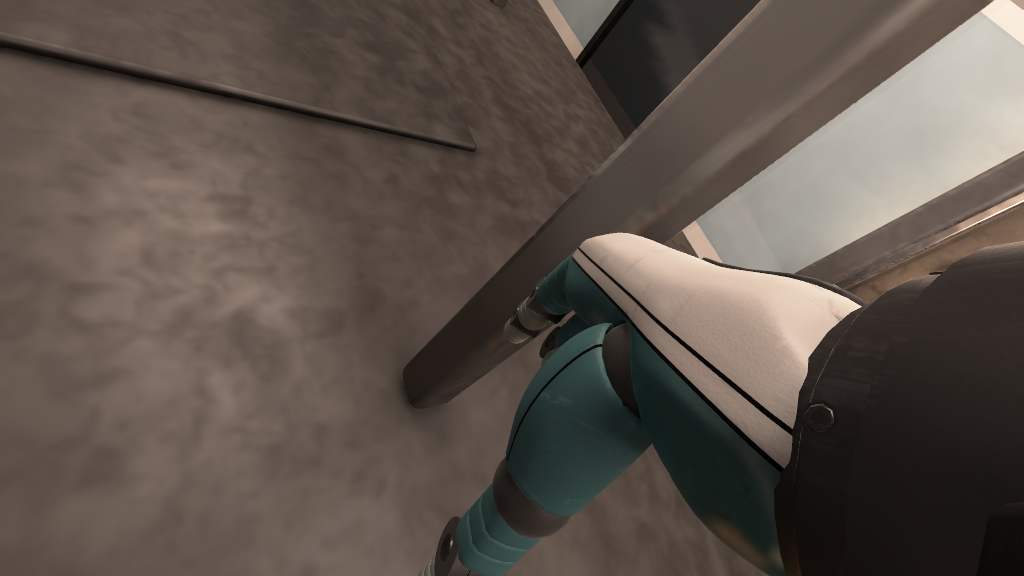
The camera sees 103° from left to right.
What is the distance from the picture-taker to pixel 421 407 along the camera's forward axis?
411 millimetres

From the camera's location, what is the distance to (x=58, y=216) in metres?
0.337

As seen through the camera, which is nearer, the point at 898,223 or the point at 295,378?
the point at 295,378

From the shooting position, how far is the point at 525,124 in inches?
35.41

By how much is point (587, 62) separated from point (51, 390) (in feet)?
9.900

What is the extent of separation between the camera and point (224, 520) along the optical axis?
298 millimetres

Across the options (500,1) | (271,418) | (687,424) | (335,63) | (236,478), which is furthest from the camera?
(500,1)

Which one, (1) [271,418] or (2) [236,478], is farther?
(1) [271,418]

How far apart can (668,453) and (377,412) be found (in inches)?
14.77

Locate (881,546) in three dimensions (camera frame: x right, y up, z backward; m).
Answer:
(0.032, -0.023, -0.036)

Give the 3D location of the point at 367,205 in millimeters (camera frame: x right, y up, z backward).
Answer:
(-186, 106, -528)

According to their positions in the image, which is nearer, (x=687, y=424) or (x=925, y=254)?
(x=687, y=424)

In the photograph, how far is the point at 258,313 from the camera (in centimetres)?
38.5

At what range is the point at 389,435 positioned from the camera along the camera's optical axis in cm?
39.4

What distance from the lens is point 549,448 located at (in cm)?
9.2

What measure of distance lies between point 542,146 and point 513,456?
86.4cm

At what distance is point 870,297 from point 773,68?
6.697 ft

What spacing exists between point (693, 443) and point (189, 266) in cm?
44.8

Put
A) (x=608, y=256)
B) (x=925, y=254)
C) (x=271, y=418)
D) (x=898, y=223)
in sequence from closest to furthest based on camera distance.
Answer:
1. (x=608, y=256)
2. (x=271, y=418)
3. (x=898, y=223)
4. (x=925, y=254)

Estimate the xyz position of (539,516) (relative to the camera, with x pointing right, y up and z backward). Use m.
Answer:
(0.007, -0.055, -0.100)

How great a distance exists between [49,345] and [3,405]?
44 millimetres

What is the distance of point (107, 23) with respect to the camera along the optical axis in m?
0.438

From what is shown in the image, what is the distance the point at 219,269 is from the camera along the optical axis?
386 mm
